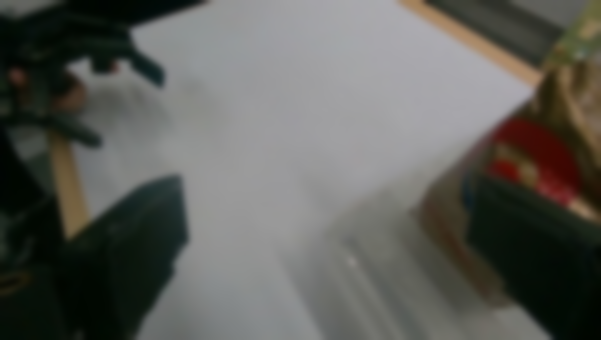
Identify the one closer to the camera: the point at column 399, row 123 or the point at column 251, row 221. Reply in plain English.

Looking at the point at column 399, row 123 and the point at column 251, row 221, what sits nearer the lens is the point at column 251, row 221.

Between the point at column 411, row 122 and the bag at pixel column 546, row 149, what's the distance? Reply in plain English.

The distance from the point at column 411, row 122 to the bag at pixel column 546, row 149 is 0.242 m.

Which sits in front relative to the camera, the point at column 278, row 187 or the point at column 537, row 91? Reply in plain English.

Comparing the point at column 278, row 187 with the point at column 537, row 91, the nearer to the camera is the point at column 537, row 91.

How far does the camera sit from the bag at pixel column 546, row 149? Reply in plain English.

The depth of the bag at pixel column 546, row 149 is 0.115 m.

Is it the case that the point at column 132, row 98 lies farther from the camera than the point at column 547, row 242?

Yes.

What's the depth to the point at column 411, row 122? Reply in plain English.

The camera sees the point at column 411, row 122 at a depth of 0.350 m.

